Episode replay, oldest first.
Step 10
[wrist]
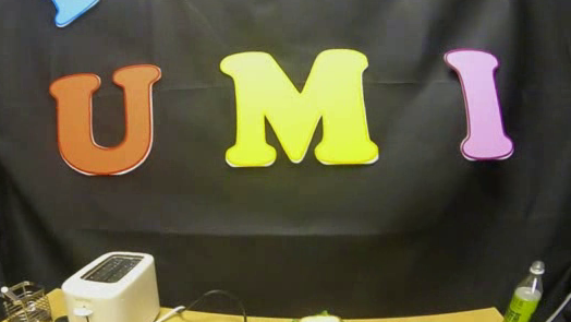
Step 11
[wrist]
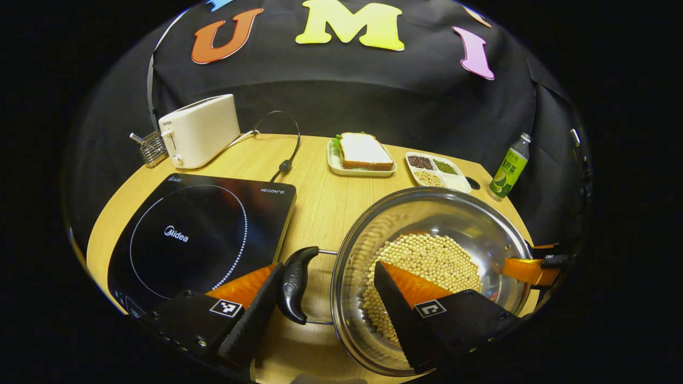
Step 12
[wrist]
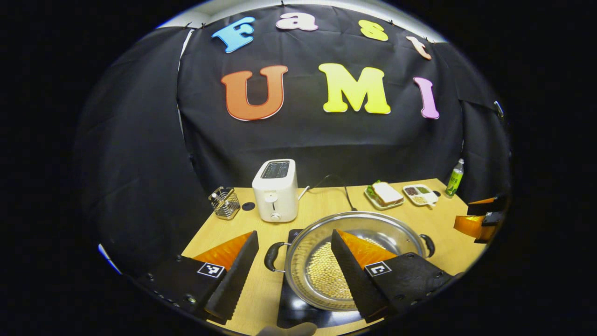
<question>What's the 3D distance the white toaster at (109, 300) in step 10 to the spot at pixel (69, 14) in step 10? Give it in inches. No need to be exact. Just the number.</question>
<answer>33</answer>
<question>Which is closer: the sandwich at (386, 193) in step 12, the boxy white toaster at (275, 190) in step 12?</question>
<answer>boxy white toaster</answer>
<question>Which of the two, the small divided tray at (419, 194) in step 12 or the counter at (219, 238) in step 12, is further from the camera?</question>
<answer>small divided tray</answer>
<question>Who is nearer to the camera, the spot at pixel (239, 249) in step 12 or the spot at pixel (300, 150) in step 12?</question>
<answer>spot at pixel (239, 249) in step 12</answer>
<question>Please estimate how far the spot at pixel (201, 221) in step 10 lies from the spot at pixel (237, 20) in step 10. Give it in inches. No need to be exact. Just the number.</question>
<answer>22</answer>
